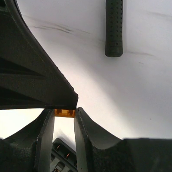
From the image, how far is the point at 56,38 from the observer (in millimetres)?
222

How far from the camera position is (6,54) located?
10.6 centimetres

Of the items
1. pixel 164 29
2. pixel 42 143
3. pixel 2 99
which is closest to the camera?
pixel 42 143

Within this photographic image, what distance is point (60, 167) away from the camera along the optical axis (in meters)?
0.193

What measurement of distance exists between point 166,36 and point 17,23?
0.175 meters

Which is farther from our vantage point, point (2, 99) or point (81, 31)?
point (81, 31)

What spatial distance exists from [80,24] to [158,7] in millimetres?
93

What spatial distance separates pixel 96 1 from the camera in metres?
0.217

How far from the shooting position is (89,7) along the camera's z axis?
0.714 ft

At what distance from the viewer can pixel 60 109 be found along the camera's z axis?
0.146 m

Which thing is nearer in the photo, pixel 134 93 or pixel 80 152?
pixel 80 152

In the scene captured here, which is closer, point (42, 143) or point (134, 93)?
point (42, 143)

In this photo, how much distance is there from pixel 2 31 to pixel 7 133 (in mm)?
174

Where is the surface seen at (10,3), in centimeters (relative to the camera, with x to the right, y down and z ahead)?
(-4.2, -4.6, 9.1)

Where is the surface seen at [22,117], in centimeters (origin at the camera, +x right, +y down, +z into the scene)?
(-8.8, 4.3, 22.6)

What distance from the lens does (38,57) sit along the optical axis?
0.114 m

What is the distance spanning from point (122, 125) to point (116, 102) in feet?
0.095

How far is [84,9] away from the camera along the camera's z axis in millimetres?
218

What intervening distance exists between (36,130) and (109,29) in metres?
0.154

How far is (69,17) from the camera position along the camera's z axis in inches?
8.67

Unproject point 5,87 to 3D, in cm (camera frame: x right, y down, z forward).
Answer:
(-5.6, 0.1, 11.2)

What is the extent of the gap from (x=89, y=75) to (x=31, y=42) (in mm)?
119

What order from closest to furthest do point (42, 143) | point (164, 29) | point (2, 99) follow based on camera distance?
point (42, 143), point (2, 99), point (164, 29)
